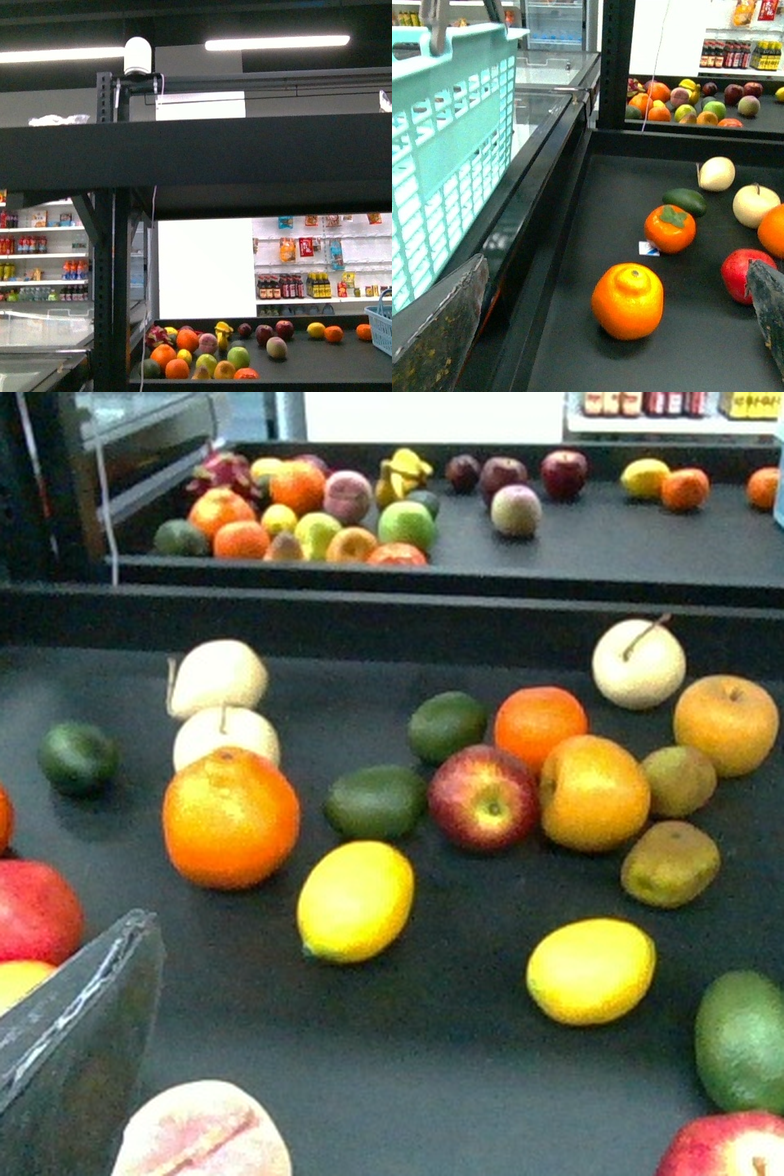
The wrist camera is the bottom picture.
Measured sideways from the fingers, the position of the peach at <197, 1164> is 4.3 inches to the left.
From where the picture was taken, the peach at <197, 1164> is about 14.3 inches away.
In the eye-in-hand camera, the up/down gap between the gripper's aim and the peach at <197, 1164> is 10.5 inches down.
